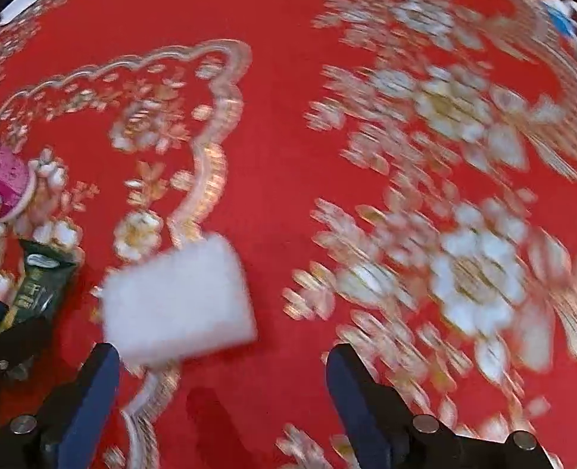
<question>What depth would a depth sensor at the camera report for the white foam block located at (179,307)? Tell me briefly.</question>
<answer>It's about 131 mm away.</answer>
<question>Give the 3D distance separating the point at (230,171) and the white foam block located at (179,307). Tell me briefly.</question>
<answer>The distance is about 87 mm.</answer>
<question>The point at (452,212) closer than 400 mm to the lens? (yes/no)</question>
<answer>yes</answer>
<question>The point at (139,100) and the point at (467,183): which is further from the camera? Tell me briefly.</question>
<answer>It would be the point at (139,100).</answer>
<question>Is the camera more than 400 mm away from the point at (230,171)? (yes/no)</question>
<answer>no</answer>
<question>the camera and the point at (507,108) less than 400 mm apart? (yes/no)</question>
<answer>yes</answer>
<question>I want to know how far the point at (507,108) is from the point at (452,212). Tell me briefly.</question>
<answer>approx 92 mm</answer>
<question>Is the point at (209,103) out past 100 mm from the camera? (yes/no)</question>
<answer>yes</answer>
